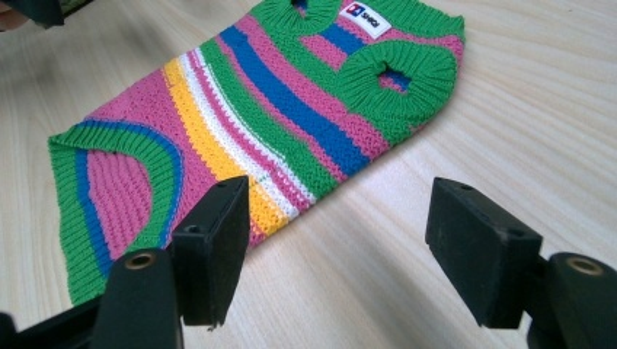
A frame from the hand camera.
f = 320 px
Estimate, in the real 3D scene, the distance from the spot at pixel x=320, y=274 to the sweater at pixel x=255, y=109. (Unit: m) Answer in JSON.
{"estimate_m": 0.105}
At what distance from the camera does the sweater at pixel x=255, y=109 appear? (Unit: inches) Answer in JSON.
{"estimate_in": 7.6}
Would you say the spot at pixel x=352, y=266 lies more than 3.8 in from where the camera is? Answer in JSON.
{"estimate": true}
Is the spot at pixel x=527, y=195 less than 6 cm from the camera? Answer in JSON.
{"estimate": false}
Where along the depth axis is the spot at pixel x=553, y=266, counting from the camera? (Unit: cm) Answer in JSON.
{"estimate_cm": 6.2}
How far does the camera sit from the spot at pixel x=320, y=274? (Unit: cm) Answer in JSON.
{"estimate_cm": 14.8}
